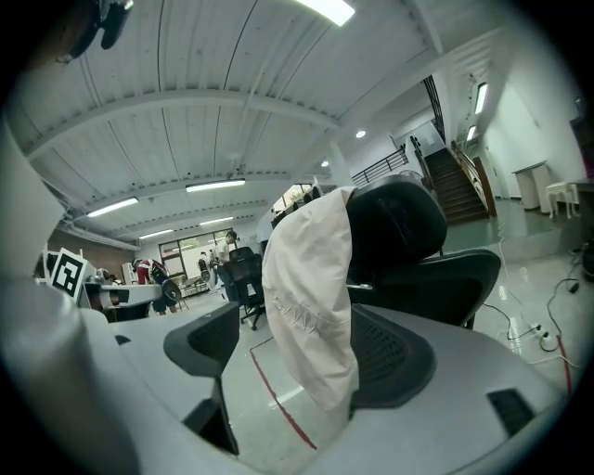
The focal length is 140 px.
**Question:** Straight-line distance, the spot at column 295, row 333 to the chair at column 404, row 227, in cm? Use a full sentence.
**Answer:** The straight-line distance between the spot at column 295, row 333 and the chair at column 404, row 227 is 23.9 centimeters.

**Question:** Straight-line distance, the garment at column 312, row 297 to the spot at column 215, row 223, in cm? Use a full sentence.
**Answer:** The straight-line distance between the garment at column 312, row 297 and the spot at column 215, row 223 is 505.7 centimeters.

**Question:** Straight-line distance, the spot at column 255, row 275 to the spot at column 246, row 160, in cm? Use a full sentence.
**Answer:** The straight-line distance between the spot at column 255, row 275 and the spot at column 246, row 160 is 230.7 centimeters.

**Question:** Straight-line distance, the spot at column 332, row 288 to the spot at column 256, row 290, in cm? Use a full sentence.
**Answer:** The straight-line distance between the spot at column 332, row 288 and the spot at column 256, row 290 is 188.9 centimeters.

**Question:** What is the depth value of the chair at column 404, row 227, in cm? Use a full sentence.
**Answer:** In camera coordinates, the chair at column 404, row 227 has a depth of 19.3 centimeters.

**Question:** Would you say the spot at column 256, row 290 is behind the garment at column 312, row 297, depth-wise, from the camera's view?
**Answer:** Yes.

